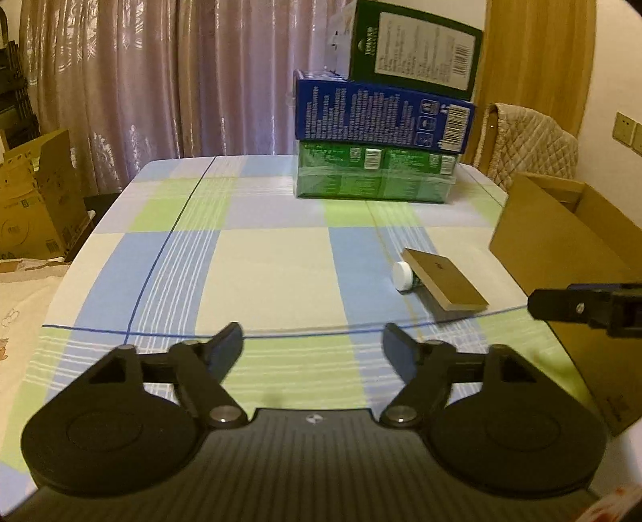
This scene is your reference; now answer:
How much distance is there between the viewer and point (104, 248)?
0.340 metres

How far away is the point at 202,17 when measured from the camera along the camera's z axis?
3.032 ft

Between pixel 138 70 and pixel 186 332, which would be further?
pixel 138 70

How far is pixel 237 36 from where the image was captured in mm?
1036

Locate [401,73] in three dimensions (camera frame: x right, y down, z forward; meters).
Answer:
(0.122, -0.254, 0.353)

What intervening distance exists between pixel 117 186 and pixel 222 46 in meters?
0.926

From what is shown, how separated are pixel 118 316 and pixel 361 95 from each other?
16.05 inches

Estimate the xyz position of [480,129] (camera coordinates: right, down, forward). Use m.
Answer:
(0.415, -0.312, 0.617)

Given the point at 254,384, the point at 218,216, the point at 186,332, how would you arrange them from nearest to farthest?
the point at 254,384, the point at 186,332, the point at 218,216

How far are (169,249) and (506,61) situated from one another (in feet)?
2.715

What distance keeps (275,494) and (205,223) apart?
402 mm

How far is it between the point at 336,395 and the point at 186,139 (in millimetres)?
1364

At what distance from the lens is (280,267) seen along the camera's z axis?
0.343 metres

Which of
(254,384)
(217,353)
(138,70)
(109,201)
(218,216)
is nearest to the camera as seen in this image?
(217,353)

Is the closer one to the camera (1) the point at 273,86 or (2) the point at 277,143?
(1) the point at 273,86

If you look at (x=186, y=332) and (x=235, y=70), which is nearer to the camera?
(x=186, y=332)

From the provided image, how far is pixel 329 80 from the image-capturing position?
0.356 meters

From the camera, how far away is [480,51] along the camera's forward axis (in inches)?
12.77

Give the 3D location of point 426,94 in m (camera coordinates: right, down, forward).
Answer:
(0.164, -0.233, 0.371)

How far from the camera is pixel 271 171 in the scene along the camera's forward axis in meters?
0.549

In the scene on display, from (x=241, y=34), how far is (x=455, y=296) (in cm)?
135.0

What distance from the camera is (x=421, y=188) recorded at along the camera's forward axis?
46.8 centimetres

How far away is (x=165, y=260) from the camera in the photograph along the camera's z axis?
1.097ft
